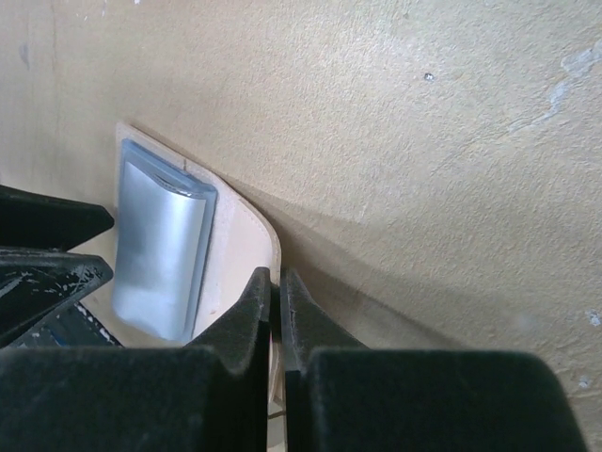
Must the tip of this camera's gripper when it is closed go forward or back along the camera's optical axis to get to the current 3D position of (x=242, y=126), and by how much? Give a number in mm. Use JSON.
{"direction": "forward", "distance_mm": 23}

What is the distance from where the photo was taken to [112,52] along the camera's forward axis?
21.7cm

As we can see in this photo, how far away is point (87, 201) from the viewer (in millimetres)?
275

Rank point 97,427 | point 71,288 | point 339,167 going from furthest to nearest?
point 71,288 > point 339,167 > point 97,427

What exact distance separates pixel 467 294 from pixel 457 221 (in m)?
0.02

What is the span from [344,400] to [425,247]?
11.0cm

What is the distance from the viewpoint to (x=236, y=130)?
0.17 meters

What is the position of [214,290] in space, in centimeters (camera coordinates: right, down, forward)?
(-4.3, 3.2, 20.2)

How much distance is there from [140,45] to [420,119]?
15.0 cm

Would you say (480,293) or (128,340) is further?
(128,340)

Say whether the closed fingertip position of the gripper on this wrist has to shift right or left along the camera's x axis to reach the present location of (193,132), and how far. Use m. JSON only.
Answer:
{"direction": "left", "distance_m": 0.042}

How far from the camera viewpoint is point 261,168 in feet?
0.56

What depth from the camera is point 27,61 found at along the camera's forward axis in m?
0.28

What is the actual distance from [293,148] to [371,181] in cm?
3.5

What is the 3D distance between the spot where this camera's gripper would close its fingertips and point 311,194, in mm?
34

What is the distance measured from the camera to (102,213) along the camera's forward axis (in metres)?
0.22

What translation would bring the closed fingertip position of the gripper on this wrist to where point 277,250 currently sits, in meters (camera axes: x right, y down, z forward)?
(-0.001, -0.008, 0.015)

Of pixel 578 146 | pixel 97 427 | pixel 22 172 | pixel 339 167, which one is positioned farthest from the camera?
pixel 22 172

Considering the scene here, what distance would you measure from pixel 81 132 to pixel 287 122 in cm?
17.2

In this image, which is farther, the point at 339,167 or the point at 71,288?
the point at 71,288

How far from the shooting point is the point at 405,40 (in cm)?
12.4

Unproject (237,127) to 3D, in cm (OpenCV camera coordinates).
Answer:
(-2.7, -4.2, 17.3)

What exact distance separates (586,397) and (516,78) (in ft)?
0.29

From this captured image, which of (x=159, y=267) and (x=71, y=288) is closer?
(x=71, y=288)

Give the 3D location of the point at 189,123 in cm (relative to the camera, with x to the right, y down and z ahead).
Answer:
(-5.3, -4.8, 19.2)

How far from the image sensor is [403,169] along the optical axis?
133 mm

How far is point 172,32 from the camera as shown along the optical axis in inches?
7.28
